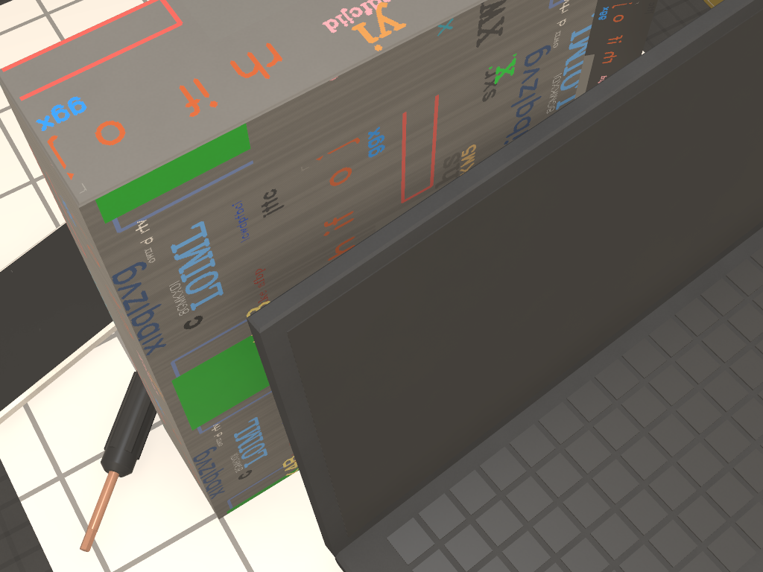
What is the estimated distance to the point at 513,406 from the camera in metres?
0.524

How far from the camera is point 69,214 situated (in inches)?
13.17

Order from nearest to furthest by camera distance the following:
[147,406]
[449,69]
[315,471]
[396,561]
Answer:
[449,69] → [315,471] → [396,561] → [147,406]

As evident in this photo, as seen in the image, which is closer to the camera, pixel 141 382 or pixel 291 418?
pixel 291 418

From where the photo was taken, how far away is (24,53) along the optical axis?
2.192 feet

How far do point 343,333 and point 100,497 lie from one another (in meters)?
0.200

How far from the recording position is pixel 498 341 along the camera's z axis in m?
0.467

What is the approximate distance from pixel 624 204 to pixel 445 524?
0.559ft

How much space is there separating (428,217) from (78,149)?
0.412 ft

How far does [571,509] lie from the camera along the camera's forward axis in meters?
0.512

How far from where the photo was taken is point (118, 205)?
0.967 ft

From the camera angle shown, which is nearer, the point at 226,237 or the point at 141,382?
the point at 226,237

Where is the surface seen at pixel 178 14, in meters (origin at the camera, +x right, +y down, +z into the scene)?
(-0.059, -0.080, 0.318)

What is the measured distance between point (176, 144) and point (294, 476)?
0.273 meters

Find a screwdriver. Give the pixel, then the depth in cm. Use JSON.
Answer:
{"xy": [122, 447], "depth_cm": 52.4}

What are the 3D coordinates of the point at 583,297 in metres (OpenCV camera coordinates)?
(0.092, 0.005, 0.495)

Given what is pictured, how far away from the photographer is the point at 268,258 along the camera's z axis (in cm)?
36.2

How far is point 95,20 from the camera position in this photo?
0.681 metres
